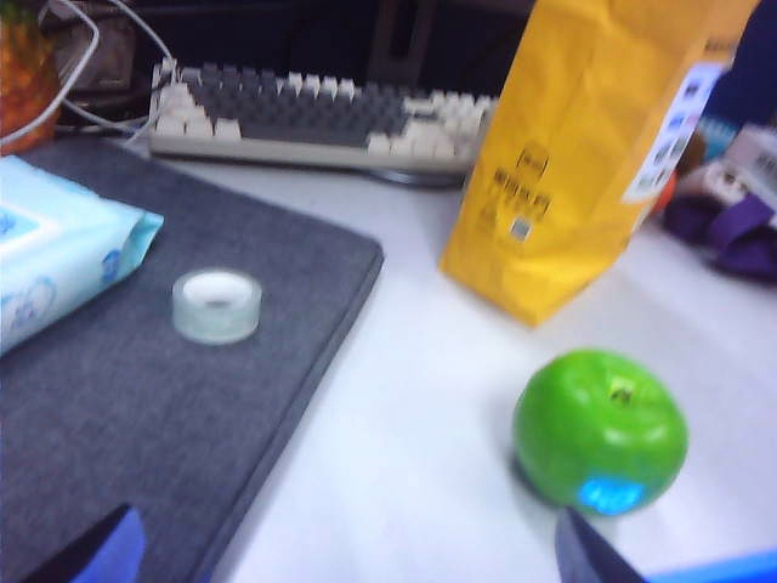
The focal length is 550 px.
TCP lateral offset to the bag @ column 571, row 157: Right: 11 cm.
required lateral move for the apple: Right.
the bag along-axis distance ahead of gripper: 28 cm.
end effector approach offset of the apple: 12 cm.
